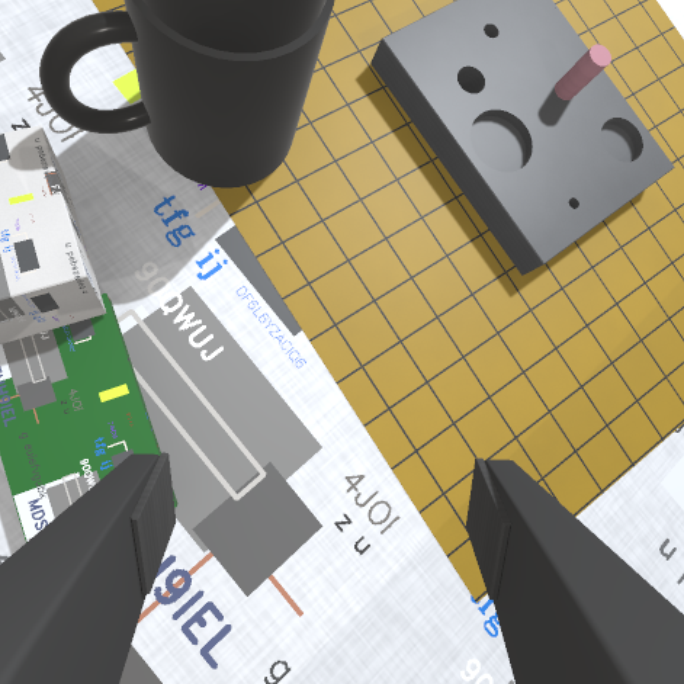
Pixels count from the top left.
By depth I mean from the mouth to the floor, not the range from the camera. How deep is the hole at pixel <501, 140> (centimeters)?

0.6 cm.

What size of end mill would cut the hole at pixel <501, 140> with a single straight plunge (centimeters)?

3.6 cm.

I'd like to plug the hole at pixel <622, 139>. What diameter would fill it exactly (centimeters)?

2.7 cm.

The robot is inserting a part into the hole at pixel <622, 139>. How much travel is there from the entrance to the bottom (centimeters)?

0.7 cm.

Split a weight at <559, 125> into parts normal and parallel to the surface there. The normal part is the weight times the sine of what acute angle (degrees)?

90 deg.

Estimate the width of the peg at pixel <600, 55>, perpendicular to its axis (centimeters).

1.2 cm.

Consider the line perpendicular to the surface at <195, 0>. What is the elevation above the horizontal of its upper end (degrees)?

0 deg.

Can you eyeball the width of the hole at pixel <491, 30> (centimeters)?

0.9 cm.

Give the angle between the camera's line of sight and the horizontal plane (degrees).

72 deg.

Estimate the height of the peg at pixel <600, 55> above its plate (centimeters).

2.9 cm.

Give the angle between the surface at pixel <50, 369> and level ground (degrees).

0 deg.

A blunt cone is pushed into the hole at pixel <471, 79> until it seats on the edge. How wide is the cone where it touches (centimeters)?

1.6 cm.

